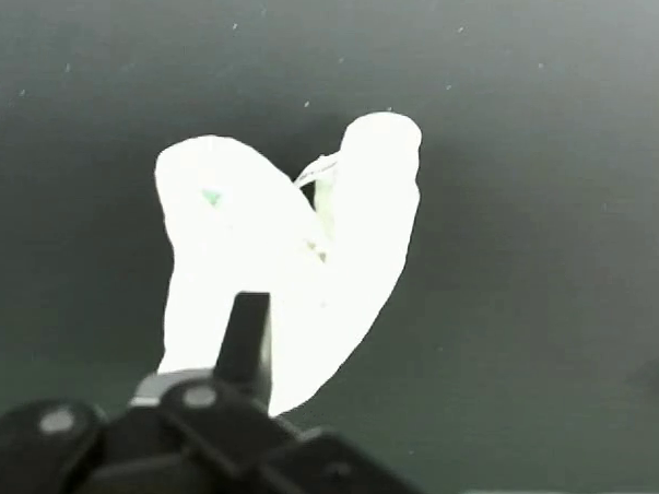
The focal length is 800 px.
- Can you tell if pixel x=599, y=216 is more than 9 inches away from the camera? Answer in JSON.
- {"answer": true}
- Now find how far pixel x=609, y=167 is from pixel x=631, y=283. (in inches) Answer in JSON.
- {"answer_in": 3.2}
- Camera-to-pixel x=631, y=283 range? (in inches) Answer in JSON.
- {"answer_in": 19.7}
